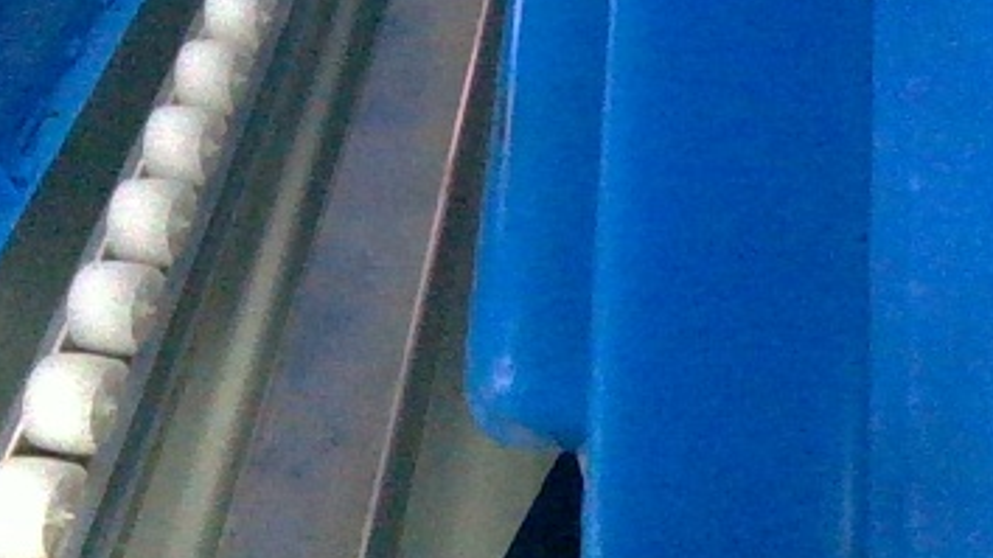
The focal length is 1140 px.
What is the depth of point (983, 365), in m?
0.216
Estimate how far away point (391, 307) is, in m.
0.320
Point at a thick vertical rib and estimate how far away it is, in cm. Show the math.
Pixel: (725, 236)
Endpoints: (598, 204), (867, 205)
Size in pixels = √((867 - 598)² + (205 - 204)²) = 269 px
Real size ≈ 1.5 cm
Depth = focal length · real size / size in pixels = 1140 · 1.5 / 269 = 6.4 cm
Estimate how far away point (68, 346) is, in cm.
36.6
